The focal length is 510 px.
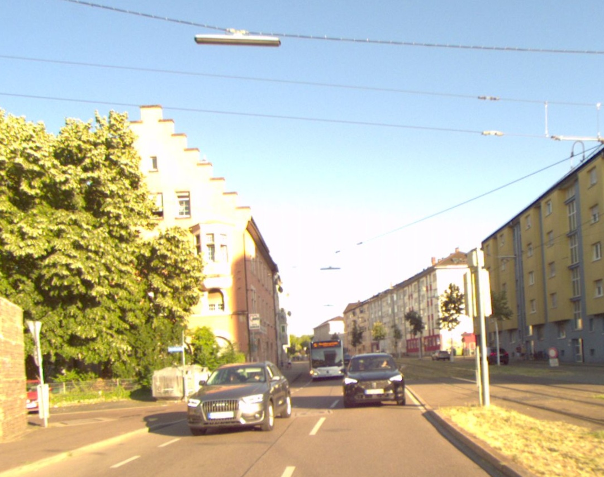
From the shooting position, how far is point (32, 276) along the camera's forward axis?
2520 centimetres

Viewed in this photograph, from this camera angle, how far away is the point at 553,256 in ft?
146

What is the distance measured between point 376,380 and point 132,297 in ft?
55.9

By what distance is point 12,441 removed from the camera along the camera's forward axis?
12556 mm

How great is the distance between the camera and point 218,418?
10055 mm

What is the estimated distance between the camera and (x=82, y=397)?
25.2m

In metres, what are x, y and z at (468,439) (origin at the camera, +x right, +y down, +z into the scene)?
(2.80, 3.33, 7.86)

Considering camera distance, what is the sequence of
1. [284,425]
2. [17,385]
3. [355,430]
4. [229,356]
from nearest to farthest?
[355,430], [284,425], [17,385], [229,356]

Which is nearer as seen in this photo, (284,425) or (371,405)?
(284,425)

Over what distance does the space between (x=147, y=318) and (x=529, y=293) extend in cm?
3689

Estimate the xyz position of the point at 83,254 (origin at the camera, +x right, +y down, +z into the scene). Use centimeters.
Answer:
(-984, 91, 2431)

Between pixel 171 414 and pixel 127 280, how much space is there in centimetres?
1016

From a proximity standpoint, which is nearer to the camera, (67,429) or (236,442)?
(236,442)

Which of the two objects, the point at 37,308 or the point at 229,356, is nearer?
the point at 37,308

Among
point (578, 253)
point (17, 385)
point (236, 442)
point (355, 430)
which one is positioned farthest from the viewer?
point (578, 253)

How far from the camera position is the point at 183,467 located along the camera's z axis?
7.77m

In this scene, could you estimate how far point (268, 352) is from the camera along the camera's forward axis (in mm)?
46512

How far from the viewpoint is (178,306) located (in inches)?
1154

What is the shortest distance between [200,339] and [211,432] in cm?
1941

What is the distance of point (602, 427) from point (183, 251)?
2334 cm

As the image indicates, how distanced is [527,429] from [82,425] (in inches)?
527

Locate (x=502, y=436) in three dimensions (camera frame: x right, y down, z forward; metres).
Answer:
(3.50, 3.38, 8.11)

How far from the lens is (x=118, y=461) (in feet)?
29.3
